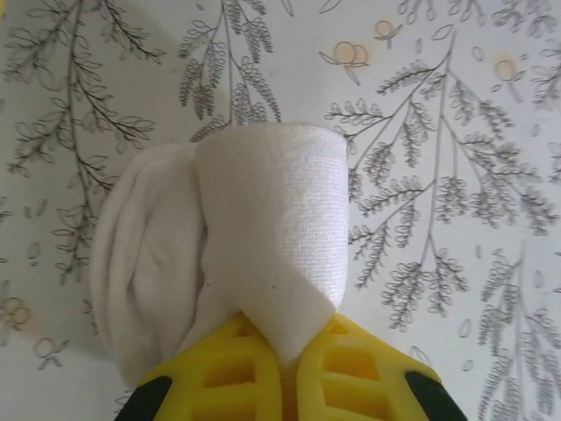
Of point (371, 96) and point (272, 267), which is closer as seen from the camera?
point (272, 267)

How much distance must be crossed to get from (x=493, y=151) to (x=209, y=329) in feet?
0.417

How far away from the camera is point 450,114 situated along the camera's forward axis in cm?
13.6

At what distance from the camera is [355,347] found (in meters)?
0.070

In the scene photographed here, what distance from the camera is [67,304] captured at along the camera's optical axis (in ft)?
0.358

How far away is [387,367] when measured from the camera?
0.207 feet

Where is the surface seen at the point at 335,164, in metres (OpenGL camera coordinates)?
(0.013, 0.012, -0.088)

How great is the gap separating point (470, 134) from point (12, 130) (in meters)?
0.167

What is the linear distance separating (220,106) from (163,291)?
68mm

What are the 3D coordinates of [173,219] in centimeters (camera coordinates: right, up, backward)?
(-3.1, -0.2, -9.7)

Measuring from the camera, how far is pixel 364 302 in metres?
0.122

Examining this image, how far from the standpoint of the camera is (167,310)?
0.313 ft

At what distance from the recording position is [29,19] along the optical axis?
11.8 cm

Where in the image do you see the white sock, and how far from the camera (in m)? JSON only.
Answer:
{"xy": [263, 220], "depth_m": 0.079}

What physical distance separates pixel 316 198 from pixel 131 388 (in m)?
0.082

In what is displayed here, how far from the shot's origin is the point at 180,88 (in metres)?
0.123

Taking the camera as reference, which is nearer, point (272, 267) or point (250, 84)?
point (272, 267)

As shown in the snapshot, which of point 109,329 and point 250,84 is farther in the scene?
point 250,84
